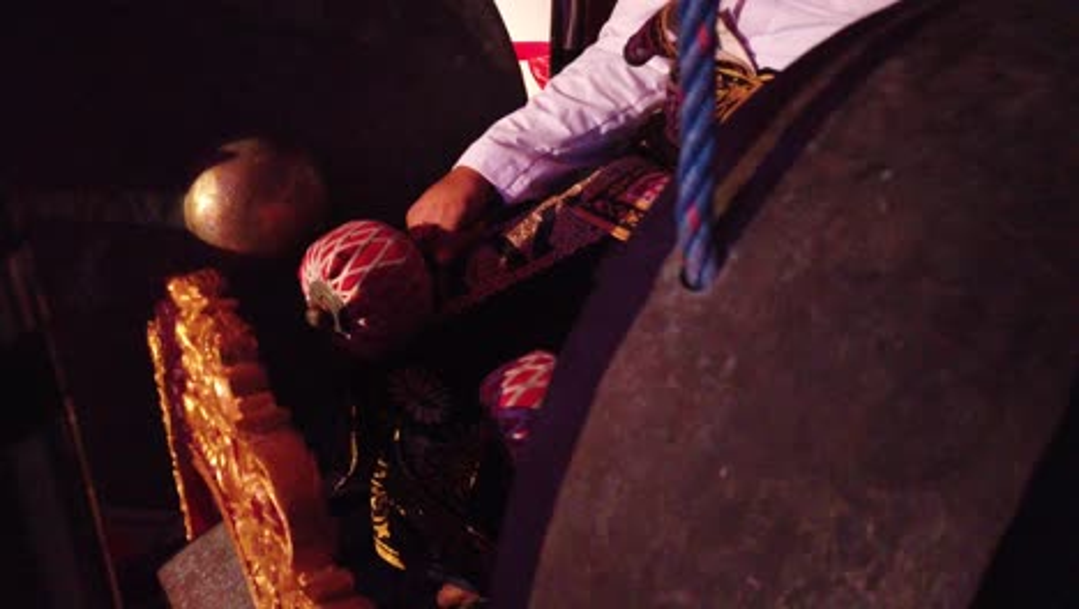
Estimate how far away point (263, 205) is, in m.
1.081
